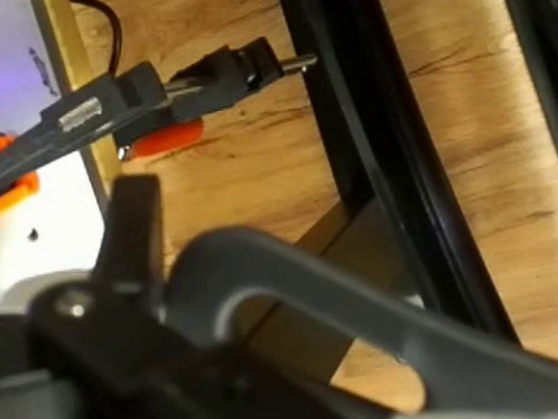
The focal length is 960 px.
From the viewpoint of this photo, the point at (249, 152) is 1218 millimeters away.
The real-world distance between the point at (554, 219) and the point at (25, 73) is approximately 854 millimeters.
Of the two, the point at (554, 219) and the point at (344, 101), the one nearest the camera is the point at (344, 101).
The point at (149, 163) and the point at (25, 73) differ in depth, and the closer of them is the point at (25, 73).
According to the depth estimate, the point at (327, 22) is 310 millimeters from the camera.
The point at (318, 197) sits 1205 millimeters from the camera.
